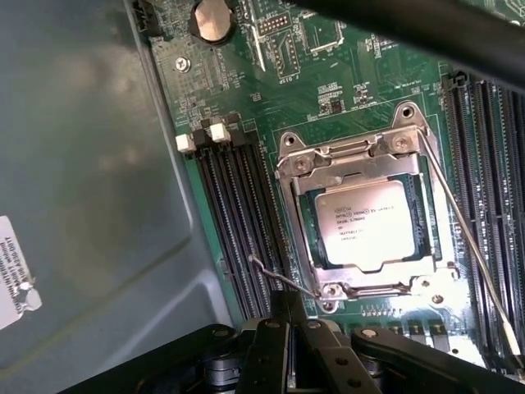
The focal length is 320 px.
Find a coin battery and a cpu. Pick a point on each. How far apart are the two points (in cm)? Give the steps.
Coin battery: pixel (212, 18), depth ≈ 15.6 cm
Cpu: pixel (365, 222), depth ≈ 15.7 cm
Offset across the image ≈ 12.4 cm
Depth offset = 15.7 - 15.6 = 0.1 cm
Total distance = sqrt(offset across the image^2 + depth offset^2) = sqrt(12.4^2 + 0.1^2) = 12.4 cm
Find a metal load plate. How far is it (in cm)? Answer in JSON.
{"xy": [303, 168], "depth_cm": 16.0}
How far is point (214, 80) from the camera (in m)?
0.17
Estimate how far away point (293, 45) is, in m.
0.15
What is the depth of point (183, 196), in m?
0.18
